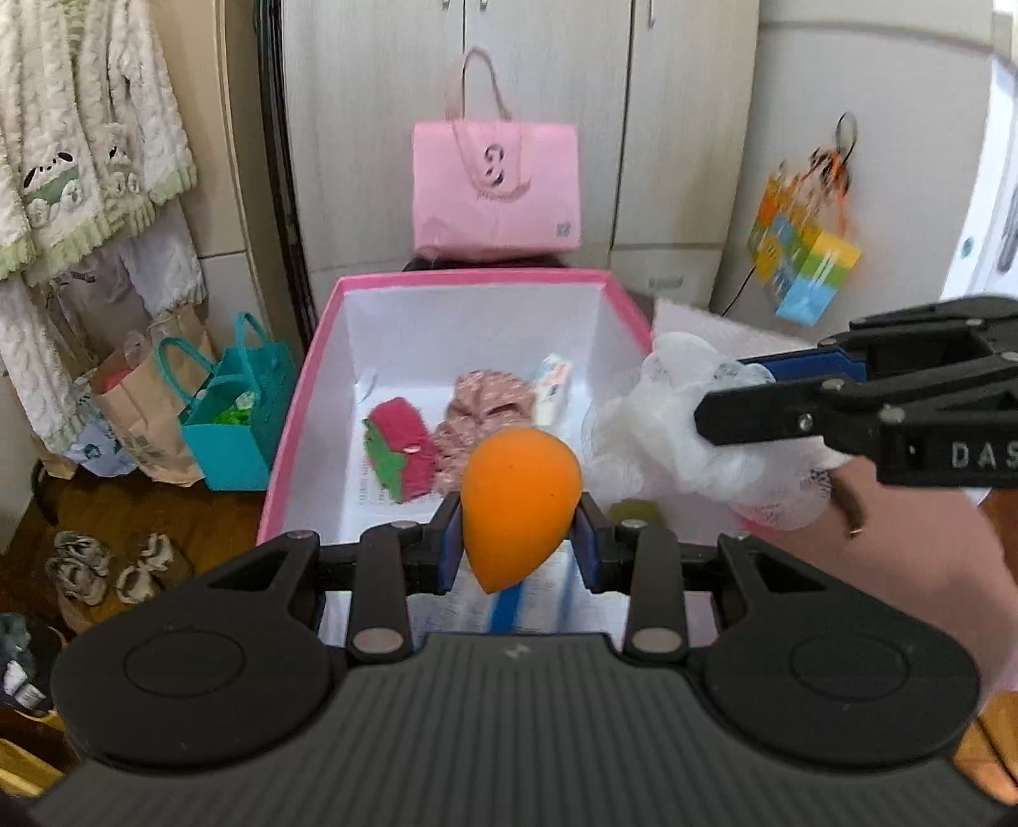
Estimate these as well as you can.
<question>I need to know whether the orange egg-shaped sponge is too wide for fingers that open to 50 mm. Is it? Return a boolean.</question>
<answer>false</answer>
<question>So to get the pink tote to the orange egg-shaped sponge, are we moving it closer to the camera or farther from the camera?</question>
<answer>closer</answer>
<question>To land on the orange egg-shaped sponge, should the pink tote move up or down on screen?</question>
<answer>down</answer>
